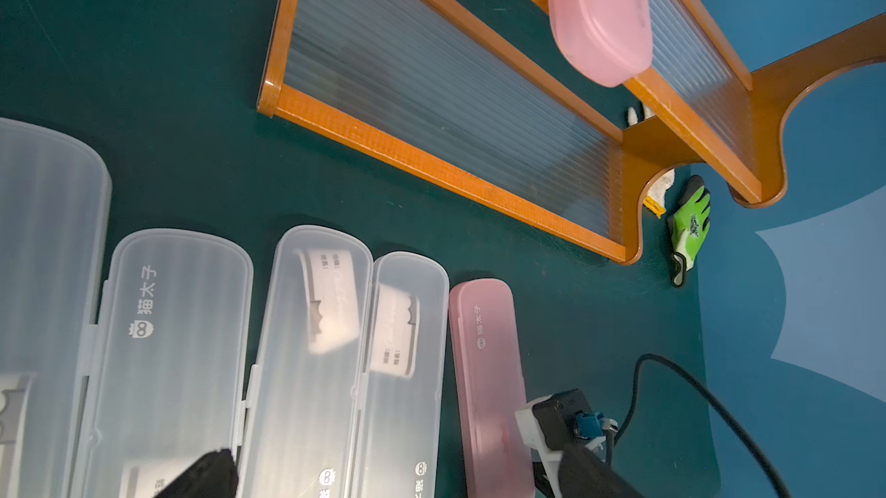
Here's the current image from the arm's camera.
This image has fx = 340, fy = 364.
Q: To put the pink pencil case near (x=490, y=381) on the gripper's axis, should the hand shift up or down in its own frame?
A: down
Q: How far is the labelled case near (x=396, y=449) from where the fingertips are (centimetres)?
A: 18.6
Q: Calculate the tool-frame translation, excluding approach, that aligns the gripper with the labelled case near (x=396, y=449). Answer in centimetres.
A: 0.3 left, 15.3 down
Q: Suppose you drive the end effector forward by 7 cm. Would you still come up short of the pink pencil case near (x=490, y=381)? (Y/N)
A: Y
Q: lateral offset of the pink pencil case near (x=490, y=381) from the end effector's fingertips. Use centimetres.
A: 8.4 right
